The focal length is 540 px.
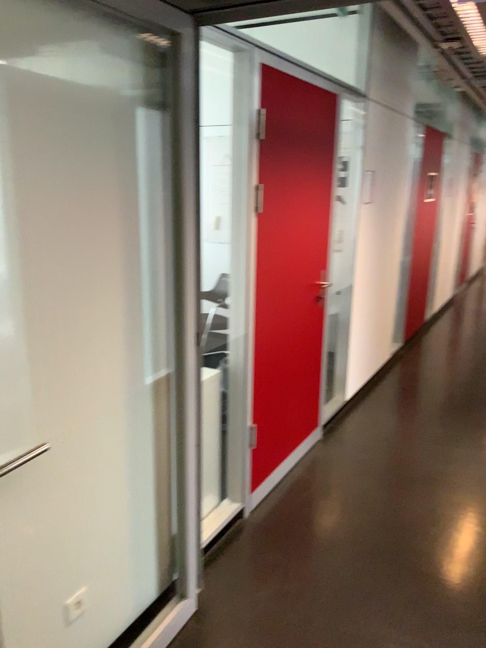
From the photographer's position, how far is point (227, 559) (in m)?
2.38

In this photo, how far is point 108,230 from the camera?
1.61 m

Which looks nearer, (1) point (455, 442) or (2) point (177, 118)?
(2) point (177, 118)

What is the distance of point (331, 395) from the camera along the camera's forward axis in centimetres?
363

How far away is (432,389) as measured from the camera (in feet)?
14.2

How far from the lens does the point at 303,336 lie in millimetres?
3244

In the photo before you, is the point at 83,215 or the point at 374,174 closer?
the point at 83,215

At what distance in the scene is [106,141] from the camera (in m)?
1.56

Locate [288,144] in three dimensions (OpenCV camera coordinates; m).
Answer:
(0.22, -0.81, 2.54)

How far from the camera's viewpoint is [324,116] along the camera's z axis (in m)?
2.96

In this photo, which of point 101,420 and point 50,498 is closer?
point 50,498

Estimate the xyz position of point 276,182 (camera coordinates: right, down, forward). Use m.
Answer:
(0.16, -0.62, 2.50)

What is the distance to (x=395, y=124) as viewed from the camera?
14.7 feet

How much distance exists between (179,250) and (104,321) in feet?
1.32

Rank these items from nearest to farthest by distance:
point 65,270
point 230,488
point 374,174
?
point 65,270 → point 230,488 → point 374,174

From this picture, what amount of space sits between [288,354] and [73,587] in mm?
1605

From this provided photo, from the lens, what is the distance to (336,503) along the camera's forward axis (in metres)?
2.82

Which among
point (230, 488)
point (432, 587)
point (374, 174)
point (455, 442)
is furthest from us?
point (374, 174)

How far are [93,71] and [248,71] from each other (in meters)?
0.91

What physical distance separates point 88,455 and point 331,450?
2.03 metres

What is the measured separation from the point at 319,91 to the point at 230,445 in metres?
1.83

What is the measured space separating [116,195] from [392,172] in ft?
11.1

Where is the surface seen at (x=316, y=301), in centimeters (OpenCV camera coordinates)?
(45, -9, 327)
